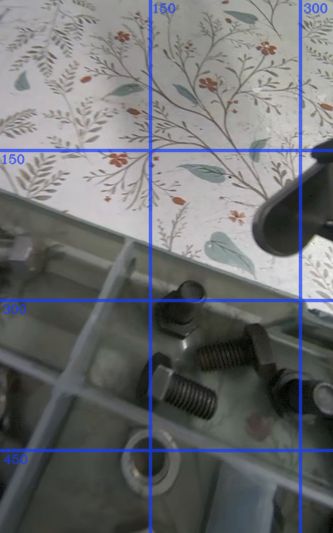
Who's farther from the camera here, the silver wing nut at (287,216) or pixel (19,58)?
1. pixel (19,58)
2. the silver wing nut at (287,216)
1. pixel (19,58)
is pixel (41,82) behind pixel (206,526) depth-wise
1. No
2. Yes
2. Yes
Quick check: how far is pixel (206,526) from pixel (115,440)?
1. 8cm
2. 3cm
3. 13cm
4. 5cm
4. 5cm
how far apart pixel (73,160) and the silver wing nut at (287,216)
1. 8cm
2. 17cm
2. 17cm
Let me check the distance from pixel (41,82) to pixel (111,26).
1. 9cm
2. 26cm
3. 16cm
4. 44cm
1. 9cm
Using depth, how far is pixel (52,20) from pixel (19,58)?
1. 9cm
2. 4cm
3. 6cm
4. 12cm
3. 6cm
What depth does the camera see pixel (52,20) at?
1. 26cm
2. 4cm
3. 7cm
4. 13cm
1. 26cm
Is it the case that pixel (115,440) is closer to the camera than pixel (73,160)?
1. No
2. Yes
2. Yes
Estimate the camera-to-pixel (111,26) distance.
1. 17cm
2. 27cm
2. 27cm
